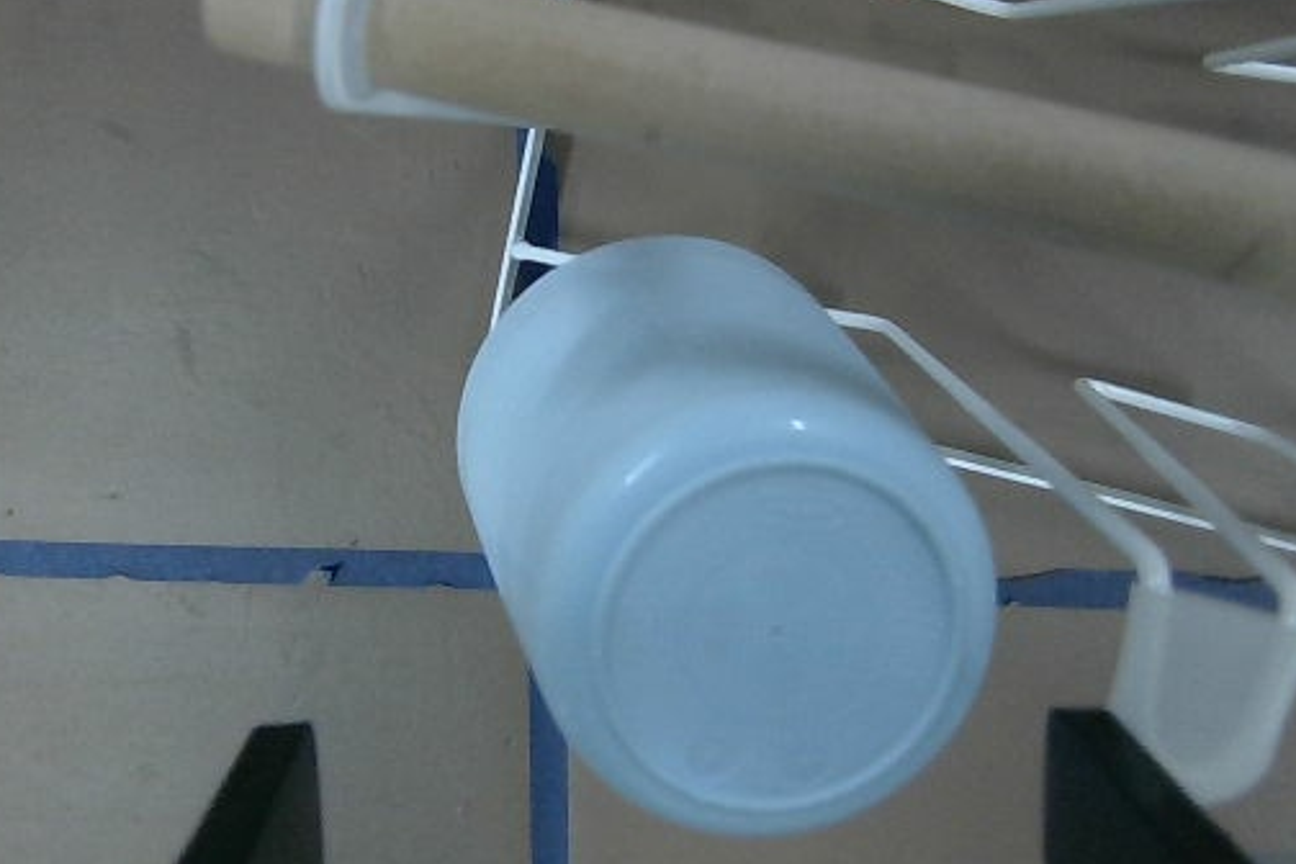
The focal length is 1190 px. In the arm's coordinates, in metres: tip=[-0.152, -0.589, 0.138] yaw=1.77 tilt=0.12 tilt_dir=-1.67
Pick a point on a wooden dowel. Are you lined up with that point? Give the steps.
Wooden dowel: at (788, 83)
Going straight down, the gripper lands at: (676, 753)
Gap right in the picture ≈ 0.014 m
Gap up in the picture ≈ 0.084 m
Picture right, in the arm's axes = (cos(yaw), sin(yaw)) = (cos(1.77), sin(1.77)) = (-0.198, 0.980)
Picture up, in the arm's axes = (-sin(yaw), cos(yaw)) = (-0.980, -0.198)
Move = gap right × picture right + gap up × picture up = 0.014 × (-0.198, 0.980) + 0.084 × (-0.980, -0.198) = (-0.085, -0.003) m
Target = tip + move = (-0.152, -0.589) + (-0.085, -0.003) = (-0.237, -0.592) m
Distance to move = √((-0.085)² + (-0.003)²) = 0.085 m
Lined up (within 0.02 m)? 0.085 ≥ 0.02, so no
